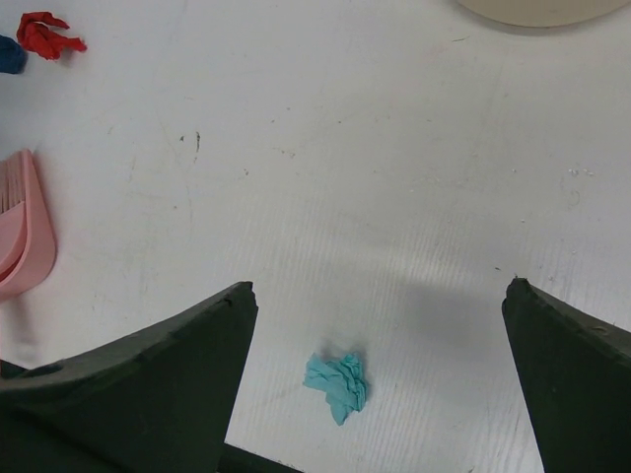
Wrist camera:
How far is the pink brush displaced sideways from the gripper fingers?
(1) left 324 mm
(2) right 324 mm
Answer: (1)
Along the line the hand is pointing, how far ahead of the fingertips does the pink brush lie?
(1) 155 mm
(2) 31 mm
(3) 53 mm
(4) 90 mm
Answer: (1)
